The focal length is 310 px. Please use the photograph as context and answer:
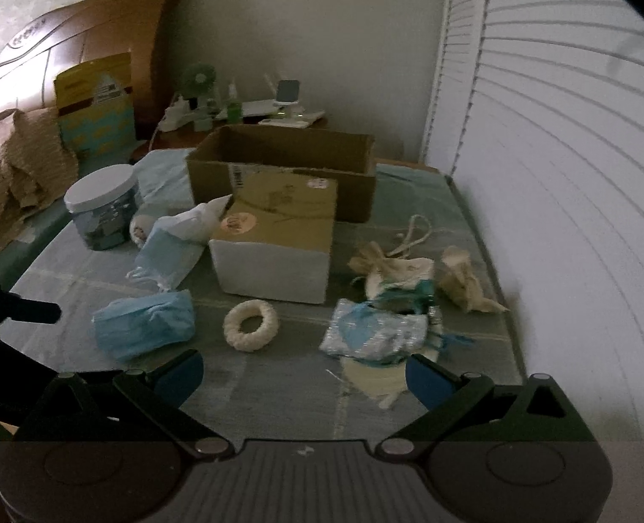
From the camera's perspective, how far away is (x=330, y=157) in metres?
0.446

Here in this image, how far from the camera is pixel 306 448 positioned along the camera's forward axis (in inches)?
2.00

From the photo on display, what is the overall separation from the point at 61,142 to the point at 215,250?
813 millimetres

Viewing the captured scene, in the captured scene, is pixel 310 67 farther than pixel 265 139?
Yes

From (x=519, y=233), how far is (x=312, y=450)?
323 mm

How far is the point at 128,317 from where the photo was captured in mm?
201

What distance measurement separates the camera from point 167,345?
221 millimetres

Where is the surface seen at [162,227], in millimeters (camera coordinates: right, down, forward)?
(-146, -33, 263)

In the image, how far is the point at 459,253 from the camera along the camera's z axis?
0.255m

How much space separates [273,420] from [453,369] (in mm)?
142

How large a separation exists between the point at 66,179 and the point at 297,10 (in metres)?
0.834

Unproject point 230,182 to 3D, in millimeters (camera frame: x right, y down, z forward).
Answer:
(-105, -93, 348)

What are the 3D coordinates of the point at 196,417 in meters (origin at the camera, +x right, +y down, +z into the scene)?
(-0.083, 0.103, 0.179)

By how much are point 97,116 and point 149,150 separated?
242 millimetres

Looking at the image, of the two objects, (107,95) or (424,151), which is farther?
(424,151)

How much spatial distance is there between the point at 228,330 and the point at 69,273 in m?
0.228

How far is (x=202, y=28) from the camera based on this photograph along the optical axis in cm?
79.0

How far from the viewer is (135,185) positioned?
1.045ft

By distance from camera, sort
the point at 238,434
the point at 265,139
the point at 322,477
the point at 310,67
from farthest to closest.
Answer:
the point at 310,67 → the point at 265,139 → the point at 238,434 → the point at 322,477

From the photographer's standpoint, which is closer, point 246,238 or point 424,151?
point 246,238

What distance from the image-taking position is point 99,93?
0.639 m

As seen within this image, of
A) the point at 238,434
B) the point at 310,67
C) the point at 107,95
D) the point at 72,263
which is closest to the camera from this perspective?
the point at 238,434

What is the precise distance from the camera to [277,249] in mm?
234
